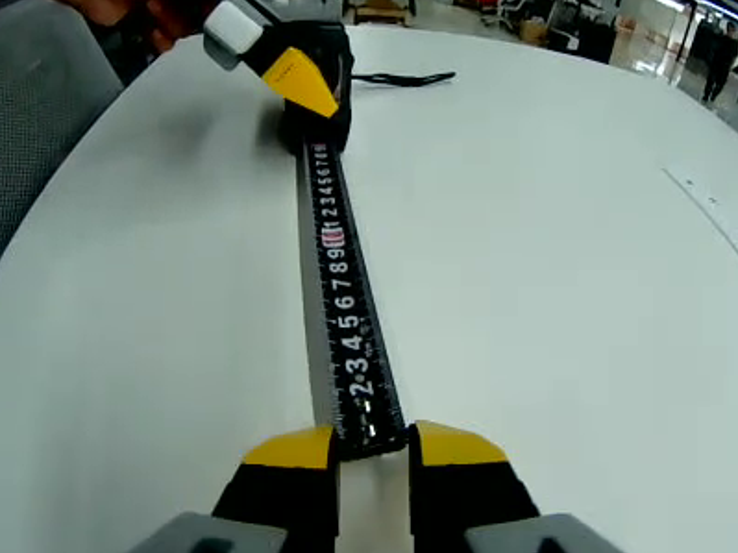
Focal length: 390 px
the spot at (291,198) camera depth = 9 in.
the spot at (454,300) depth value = 8 in.
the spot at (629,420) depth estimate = 6 in.
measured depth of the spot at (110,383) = 6 in.
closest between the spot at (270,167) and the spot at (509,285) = The spot at (509,285).
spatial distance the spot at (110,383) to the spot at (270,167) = 7 in.
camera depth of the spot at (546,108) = 15 in.
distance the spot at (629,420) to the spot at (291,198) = 9 in.
